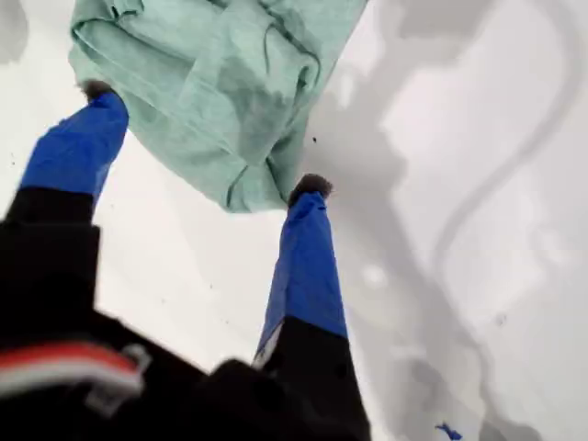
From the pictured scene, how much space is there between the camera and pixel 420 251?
0.796 feet

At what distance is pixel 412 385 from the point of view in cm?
27.0

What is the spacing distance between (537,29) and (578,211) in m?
0.083

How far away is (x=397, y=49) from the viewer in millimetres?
214

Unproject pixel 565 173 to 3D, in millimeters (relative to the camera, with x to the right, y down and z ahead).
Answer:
(123, -21, 204)

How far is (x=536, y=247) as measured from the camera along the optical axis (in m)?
0.218

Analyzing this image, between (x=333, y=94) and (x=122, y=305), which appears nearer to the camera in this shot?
(x=333, y=94)

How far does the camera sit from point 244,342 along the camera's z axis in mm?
313

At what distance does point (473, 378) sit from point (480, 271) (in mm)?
65

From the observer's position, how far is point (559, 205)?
20.9 centimetres

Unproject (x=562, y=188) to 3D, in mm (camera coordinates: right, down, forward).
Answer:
(123, -14, 207)

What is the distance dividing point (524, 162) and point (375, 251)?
0.285 feet

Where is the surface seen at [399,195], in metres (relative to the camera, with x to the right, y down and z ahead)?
(0.057, -0.013, 0.237)

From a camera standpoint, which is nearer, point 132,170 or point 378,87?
point 378,87

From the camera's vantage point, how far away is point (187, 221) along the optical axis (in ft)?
0.994

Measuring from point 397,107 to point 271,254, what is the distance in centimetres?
11.7

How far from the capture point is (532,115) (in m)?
0.201

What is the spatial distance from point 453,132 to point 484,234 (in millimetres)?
53

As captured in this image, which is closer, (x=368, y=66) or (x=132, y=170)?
(x=368, y=66)

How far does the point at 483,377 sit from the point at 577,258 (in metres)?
0.082

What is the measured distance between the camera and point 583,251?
0.211 m
